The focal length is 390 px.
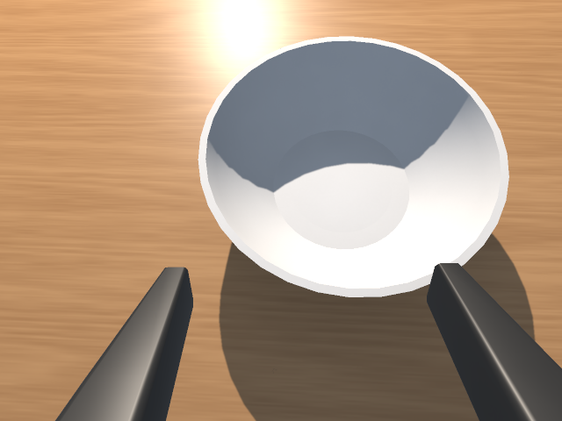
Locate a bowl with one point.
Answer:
(353,166)

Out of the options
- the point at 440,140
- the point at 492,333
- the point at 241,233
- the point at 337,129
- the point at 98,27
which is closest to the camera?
the point at 492,333

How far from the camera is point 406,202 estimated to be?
0.18 meters

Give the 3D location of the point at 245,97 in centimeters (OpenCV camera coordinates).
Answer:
(-1.6, -5.2, 17.9)

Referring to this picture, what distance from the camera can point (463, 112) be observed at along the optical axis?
0.558 feet

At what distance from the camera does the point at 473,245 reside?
0.14 meters

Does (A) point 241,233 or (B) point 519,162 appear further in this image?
(B) point 519,162

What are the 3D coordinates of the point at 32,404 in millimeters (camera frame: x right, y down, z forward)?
(-98, 77, 154)

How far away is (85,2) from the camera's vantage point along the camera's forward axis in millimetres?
254

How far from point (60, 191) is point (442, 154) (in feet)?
0.61

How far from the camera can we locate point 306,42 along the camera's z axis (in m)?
0.18

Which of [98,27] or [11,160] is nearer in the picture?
[11,160]

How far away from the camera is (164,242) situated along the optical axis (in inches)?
7.14

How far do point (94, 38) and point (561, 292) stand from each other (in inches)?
11.16

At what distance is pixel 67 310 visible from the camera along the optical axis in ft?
0.56

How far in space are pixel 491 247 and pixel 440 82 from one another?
7.8 cm

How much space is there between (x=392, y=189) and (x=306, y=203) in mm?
42

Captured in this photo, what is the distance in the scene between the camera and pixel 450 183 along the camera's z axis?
0.17 meters
